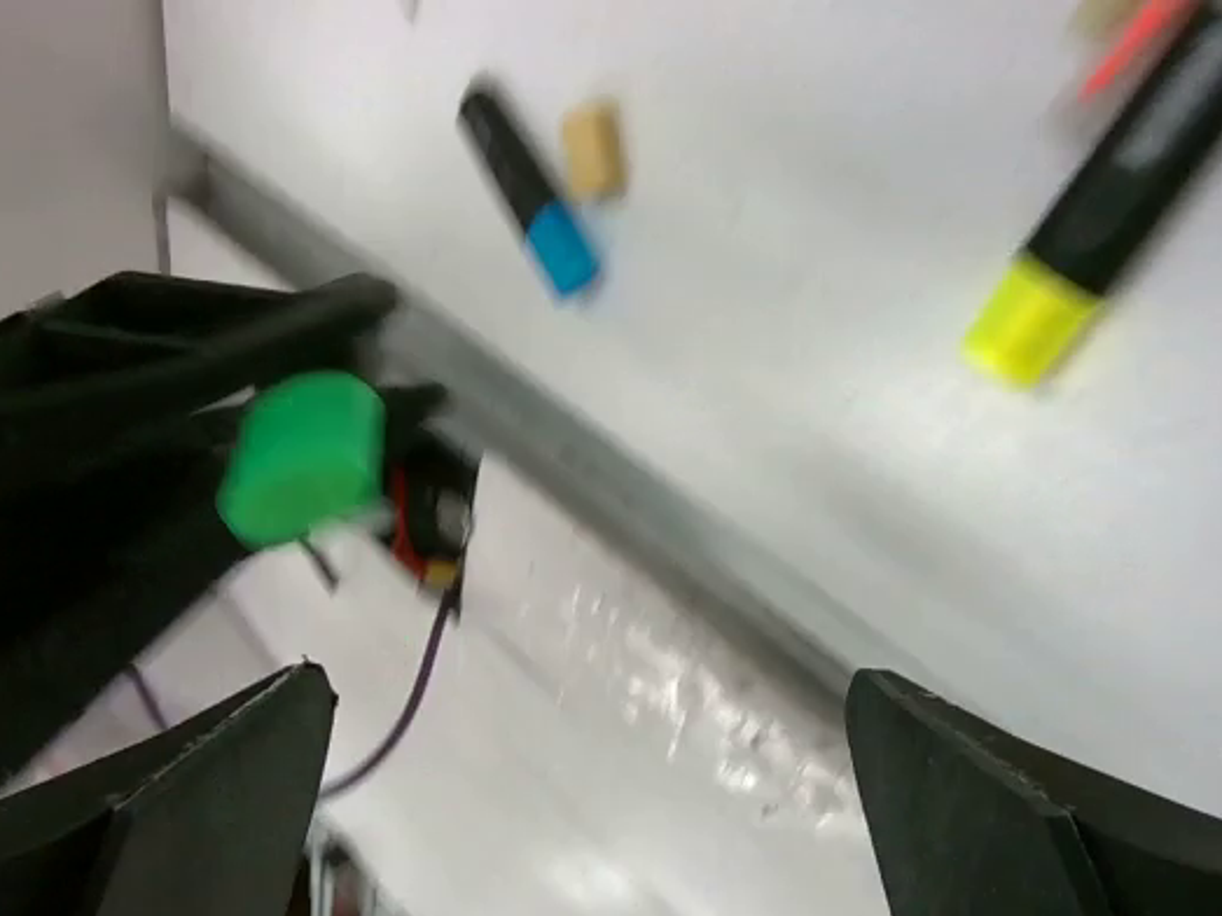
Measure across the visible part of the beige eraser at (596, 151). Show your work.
True size ≈ 2.5 cm
Edge pixels: (564, 156), (624, 147)
Apparent size = √((624 − 564)² + (156 − 147)²) = 61 px
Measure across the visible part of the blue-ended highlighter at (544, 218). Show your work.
True size ≈ 10.6 cm
Edge pixels: (470, 89), (586, 292)
Apparent size = √((586 − 470)² + (292 − 89)²) = 234 px
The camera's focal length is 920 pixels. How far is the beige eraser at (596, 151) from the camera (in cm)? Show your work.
Depth = focal length × true size / apparent size = 920 × 2.5 / 61 = 37.7 cm
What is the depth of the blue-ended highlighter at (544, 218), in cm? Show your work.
Depth = focal length × true size / apparent size = 920 × 10.6 / 234 = 41.7 cm
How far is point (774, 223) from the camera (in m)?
0.332
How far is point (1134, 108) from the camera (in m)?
0.234
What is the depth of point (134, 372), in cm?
17.2
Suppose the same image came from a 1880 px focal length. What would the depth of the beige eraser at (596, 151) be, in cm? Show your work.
Depth = focal length × true size / apparent size = 1880 × 2.5 / 61 = 77.0 cm
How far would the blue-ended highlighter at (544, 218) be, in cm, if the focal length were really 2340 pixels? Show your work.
Depth = focal length × true size / apparent size = 2340 × 10.6 / 234 = 106.0 cm
